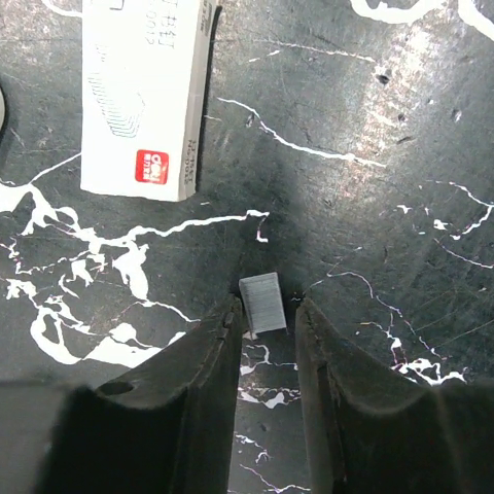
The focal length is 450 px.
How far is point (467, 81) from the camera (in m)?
0.131
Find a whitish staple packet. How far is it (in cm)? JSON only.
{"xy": [144, 35], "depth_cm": 10.6}
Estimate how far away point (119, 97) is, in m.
0.110
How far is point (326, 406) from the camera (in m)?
0.075
